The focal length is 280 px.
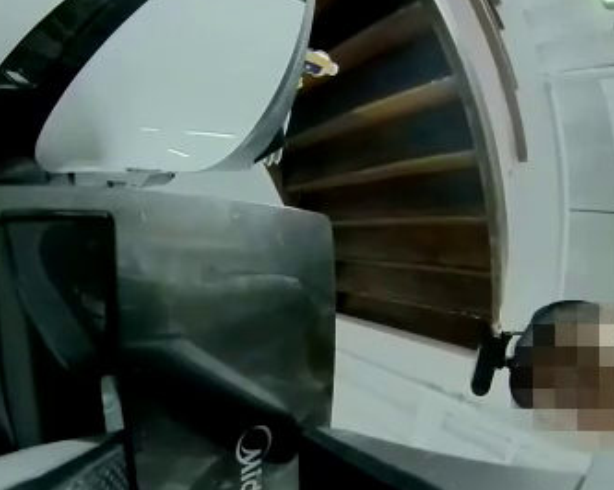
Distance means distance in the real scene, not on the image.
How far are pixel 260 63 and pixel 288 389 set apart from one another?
411 millimetres

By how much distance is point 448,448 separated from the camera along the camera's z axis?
1574mm

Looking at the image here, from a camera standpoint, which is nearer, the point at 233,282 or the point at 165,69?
the point at 233,282

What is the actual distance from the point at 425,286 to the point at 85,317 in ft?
5.82

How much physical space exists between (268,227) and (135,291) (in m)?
0.05

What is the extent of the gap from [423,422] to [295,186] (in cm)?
165.8

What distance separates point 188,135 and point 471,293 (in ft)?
5.08

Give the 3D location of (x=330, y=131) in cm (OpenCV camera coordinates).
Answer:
(14.1, -59.1, 149.6)

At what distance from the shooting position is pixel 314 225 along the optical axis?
120mm

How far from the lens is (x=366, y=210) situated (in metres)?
1.62

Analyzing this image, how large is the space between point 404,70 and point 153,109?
1.11 metres

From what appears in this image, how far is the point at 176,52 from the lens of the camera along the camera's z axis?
0.29 metres

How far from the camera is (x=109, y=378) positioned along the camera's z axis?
0.210ft

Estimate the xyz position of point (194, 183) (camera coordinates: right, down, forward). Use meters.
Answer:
(-0.625, -0.376, 1.521)

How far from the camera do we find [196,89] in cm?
33.1

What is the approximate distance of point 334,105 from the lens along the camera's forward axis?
54.10 inches

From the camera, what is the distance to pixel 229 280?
0.09 m

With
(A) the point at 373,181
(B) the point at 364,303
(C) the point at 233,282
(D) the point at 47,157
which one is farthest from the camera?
(B) the point at 364,303

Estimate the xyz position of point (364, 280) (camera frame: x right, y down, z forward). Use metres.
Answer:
(0.395, 0.239, 1.975)

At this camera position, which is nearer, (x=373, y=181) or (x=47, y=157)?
(x=47, y=157)

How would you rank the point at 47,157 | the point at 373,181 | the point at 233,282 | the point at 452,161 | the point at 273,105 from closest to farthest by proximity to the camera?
the point at 233,282
the point at 47,157
the point at 273,105
the point at 452,161
the point at 373,181

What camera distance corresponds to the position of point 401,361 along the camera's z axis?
169.6 cm
